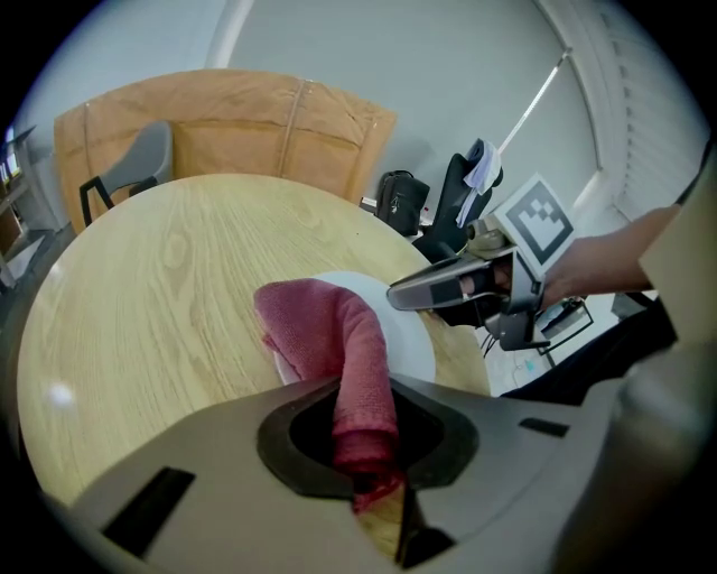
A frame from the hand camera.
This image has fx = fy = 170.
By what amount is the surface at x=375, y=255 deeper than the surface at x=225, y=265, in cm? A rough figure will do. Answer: approx. 13 centimeters
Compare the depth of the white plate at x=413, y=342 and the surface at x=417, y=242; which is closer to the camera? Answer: the white plate at x=413, y=342
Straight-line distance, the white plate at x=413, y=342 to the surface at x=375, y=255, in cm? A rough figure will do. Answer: approx. 15 centimeters
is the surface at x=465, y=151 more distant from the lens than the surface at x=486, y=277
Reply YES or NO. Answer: YES
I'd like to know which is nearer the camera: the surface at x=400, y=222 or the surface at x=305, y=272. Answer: the surface at x=305, y=272
